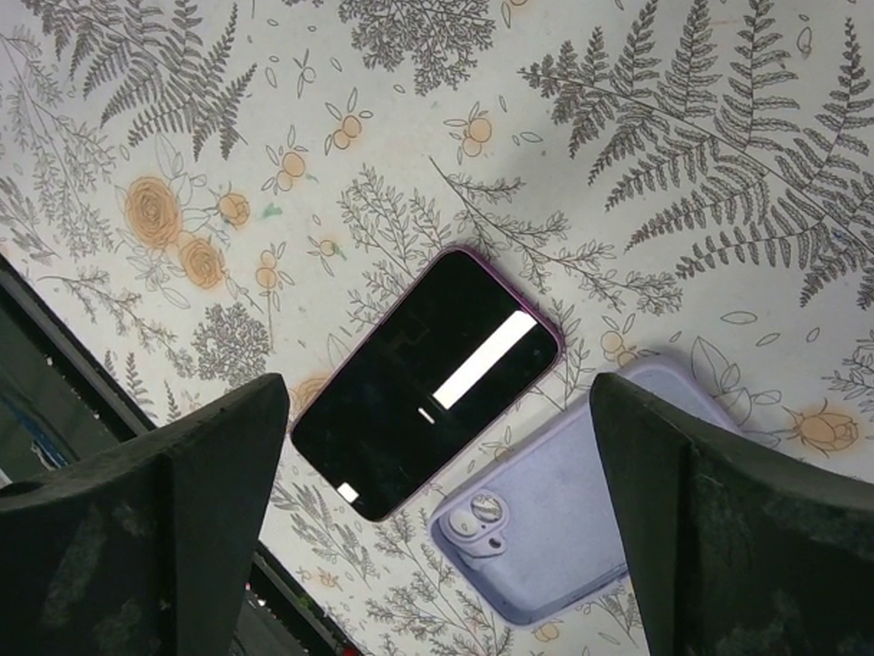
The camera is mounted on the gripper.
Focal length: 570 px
Aligning the TCP with the lavender case @ (529, 530) requires a shift to the right.
The distance from the camera to the dark phone @ (459, 347) comes out to 25.7 cm.
The lateral correction needed for the dark phone @ (459, 347) is to the right.
